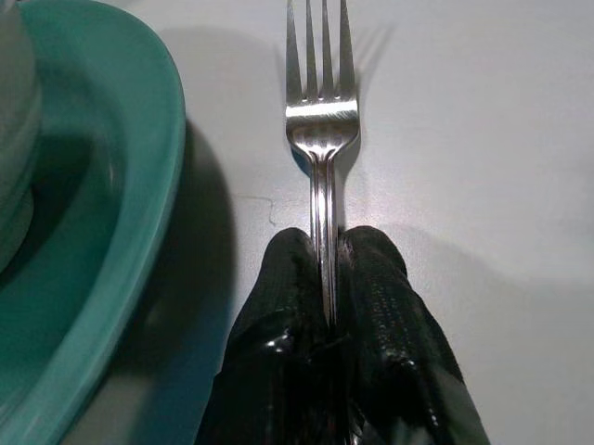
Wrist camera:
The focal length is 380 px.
By what amount is the fork seen at [319, 129] deeper than the spot at pixel [256, 296]?
(A) 0.064 m
(B) 0.037 m
(C) 0.021 m
(D) 0.111 m
-> B
Estimate the real-world distance between the fork seen at [319, 129] and the spot at pixel [413, 171].
(A) 0.063 m
(B) 0.127 m
(C) 0.015 m
(D) 0.031 m
-> D
How far off is the spot at pixel [548, 143] from whoever took this picture?
(A) 0.410 m
(B) 0.057 m
(C) 0.110 m
(D) 0.213 m
-> C
I need to know which is nearer the camera, the spot at pixel [574, 111] or the spot at pixel [357, 248].
(A) the spot at pixel [574, 111]
(B) the spot at pixel [357, 248]
-> B
Does the spot at pixel [220, 287] fall at a range of less than 0.2 m from the camera?
(A) Yes
(B) No
-> A
Along the viewing direction, how far away is the spot at pixel [570, 212]?
(A) 0.051 m
(B) 0.195 m
(C) 0.382 m
(D) 0.100 m
-> D
Where along the depth axis is the spot at pixel [413, 171], counting from the camera?
(A) 0.165 m
(B) 0.240 m
(C) 0.350 m
(D) 0.113 m
-> D
